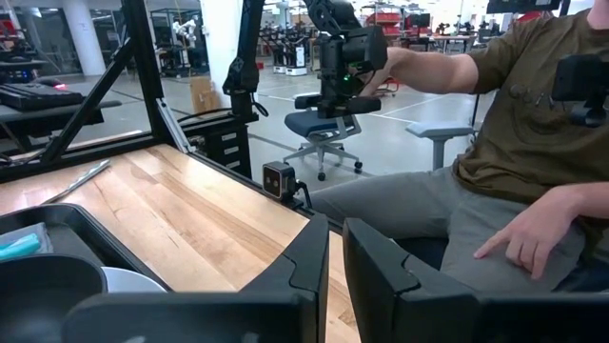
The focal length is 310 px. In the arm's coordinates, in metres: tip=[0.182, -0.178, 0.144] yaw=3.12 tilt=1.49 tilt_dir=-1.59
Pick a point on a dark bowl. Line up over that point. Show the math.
Dark bowl: pixel (48, 281)
Where the gripper would land: below the picture
Offset right in the picture ≈ -0.212 m
Offset up in the picture ≈ 0.087 m
Picture right, in the arm's axes = (cos(yaw), sin(yaw)) = (cos(3.12), sin(3.12)) = (-1.000, 0.022)
Picture up, in the arm's axes = (-sin(yaw), cos(yaw)) = (-0.022, -1.000)
Move = offset right × picture right + offset up × picture up = -0.212 × (-1.000, 0.022) + 0.087 × (-0.022, -1.000) = (0.210, -0.092) m
Target = tip + move = (0.182, -0.178) + (0.210, -0.092) = (0.392, -0.270) m
Distance to move = √(0.210² + (-0.092)²) = 0.229 m
Lined up already (within 0.02 m)? 0.229 ≥ 0.02, so no
